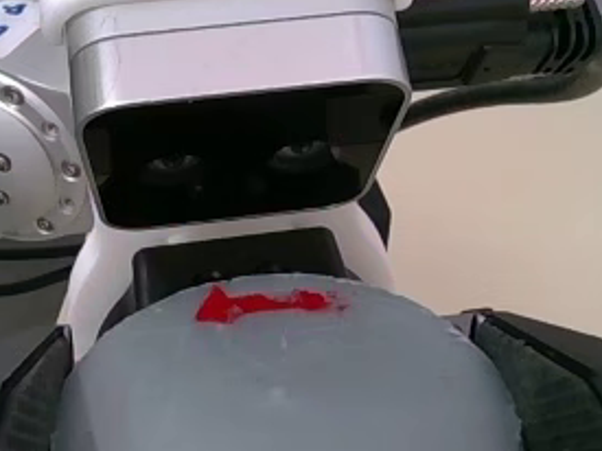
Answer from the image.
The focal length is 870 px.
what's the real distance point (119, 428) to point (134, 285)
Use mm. 50mm
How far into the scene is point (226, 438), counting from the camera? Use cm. 8.1cm
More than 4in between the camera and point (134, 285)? yes
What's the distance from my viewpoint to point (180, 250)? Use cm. 13.0cm
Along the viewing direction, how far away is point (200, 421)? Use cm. 8.3cm
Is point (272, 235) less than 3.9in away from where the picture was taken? no
